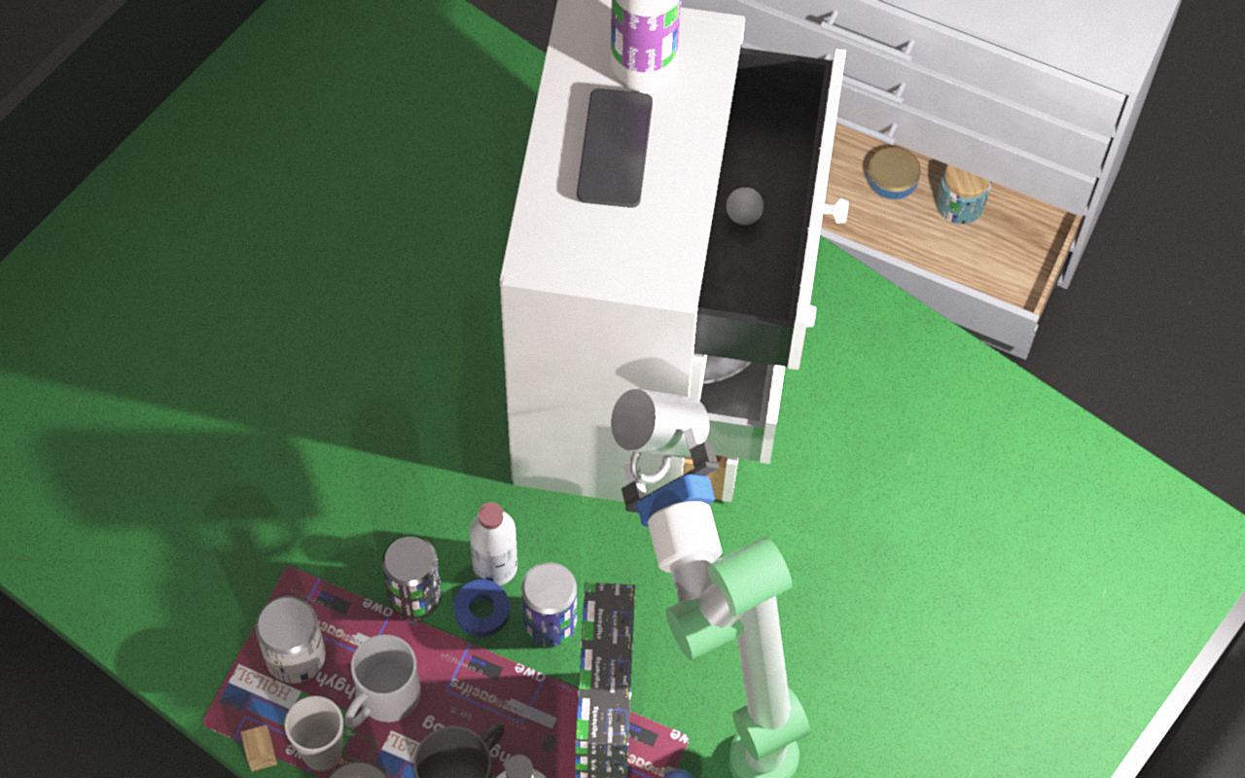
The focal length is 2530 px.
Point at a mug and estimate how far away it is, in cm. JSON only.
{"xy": [383, 681], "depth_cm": 310.0}
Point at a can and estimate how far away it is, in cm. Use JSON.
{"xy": [411, 577], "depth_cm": 303.4}
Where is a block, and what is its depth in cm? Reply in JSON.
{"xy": [259, 748], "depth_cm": 301.6}
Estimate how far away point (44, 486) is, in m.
3.215
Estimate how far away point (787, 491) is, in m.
3.228
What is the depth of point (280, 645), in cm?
300.6
